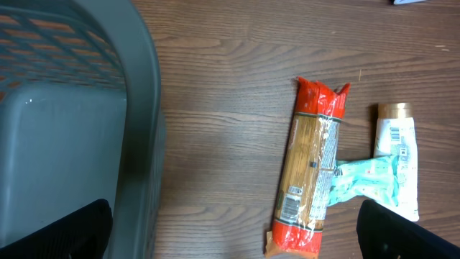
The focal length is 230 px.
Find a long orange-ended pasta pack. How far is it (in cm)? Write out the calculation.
Pixel: (295, 237)
Edge pixels: (284, 166), (332, 175)
Span in the image = √((332 - 284)² + (175 - 166)²) = 49 px
Actual span ≈ 7.7 cm
Depth = focal length · actual span / span in the image = 230 · 7.7 / 49 = 36.1 cm
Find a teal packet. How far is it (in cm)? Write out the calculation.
Pixel: (364, 177)
Edge pixels: (332, 180), (397, 180)
Span in the image = 397 - 332 = 65 px
Actual span ≈ 10.7 cm
Depth = focal length · actual span / span in the image = 230 · 10.7 / 65 = 37.9 cm
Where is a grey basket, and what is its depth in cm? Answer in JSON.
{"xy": [54, 37], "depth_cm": 18.5}
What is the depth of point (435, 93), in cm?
43.0
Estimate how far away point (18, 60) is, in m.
0.247
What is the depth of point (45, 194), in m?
0.356
